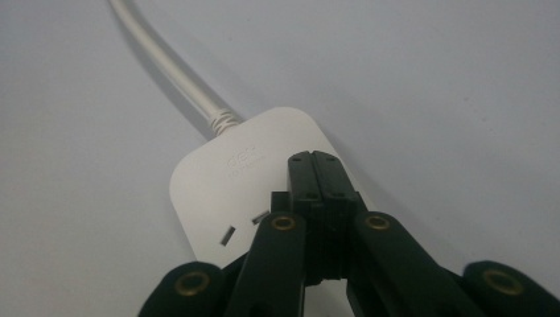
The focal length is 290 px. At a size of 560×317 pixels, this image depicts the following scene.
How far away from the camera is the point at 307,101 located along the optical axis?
0.16 meters

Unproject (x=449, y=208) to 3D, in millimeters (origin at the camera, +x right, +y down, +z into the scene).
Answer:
(80, 23, 134)

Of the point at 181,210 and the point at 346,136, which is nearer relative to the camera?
the point at 181,210

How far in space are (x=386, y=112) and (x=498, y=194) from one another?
0.213 feet

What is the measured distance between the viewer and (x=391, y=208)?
136 mm

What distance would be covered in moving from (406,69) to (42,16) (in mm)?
245

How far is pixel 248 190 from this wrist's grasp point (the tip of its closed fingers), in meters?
0.02

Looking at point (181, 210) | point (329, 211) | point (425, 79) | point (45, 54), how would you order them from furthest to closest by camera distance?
point (45, 54), point (425, 79), point (181, 210), point (329, 211)

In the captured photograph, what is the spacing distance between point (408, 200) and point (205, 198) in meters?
0.09

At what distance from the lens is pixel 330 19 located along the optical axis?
179 millimetres

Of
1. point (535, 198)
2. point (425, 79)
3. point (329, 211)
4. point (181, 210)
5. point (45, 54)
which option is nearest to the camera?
point (329, 211)

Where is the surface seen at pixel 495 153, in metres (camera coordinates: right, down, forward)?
(0.107, -0.002, 0.141)

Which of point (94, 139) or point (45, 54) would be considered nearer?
point (94, 139)

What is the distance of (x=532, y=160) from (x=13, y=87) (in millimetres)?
298

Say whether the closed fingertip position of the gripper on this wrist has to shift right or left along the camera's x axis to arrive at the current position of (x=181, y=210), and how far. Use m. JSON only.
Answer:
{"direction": "left", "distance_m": 0.047}

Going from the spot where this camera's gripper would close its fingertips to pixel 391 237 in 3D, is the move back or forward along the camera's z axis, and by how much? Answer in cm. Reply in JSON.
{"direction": "back", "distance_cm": 5.1}

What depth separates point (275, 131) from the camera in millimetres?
120

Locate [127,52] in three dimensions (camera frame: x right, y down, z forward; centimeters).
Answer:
(-9.7, -6.8, 18.2)

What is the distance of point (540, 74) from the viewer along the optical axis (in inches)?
6.05

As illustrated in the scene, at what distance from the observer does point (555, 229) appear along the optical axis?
5.03 inches

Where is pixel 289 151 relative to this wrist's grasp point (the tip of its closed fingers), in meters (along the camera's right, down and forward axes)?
(-0.005, -0.009, 0.004)

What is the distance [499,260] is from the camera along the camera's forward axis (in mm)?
125

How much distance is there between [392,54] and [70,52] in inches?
8.02

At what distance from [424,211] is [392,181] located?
2.0 centimetres

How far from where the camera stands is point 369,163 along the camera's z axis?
0.474 feet

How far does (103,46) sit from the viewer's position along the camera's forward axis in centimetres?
18.6

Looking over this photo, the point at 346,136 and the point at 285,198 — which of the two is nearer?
the point at 285,198
